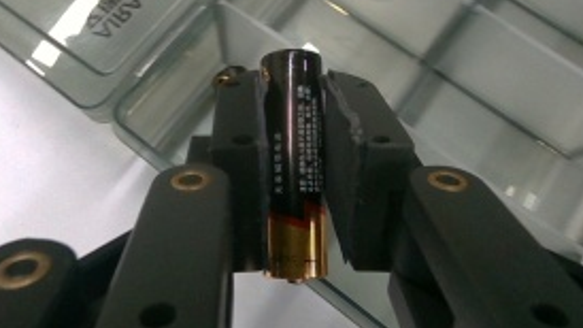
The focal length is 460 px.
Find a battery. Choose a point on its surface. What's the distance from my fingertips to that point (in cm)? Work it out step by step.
Where the fingertips would meet: at (286, 133), depth ≈ 10.8 cm
Battery: at (290, 67), depth ≈ 11.7 cm
Forward = object depth - fingertip depth = 11.7 - 10.8 = 0.9 cm
Right of the fingertips ≈ 0.1 cm
Down from the fingertips ≈ -1.7 cm
Total distance = √(forward² + right² + down²) = √(0.9² + 0.1² + (-1.7)²) = 1.9 cm
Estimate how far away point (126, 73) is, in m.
0.16
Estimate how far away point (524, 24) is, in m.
0.19
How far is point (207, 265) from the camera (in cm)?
6.2
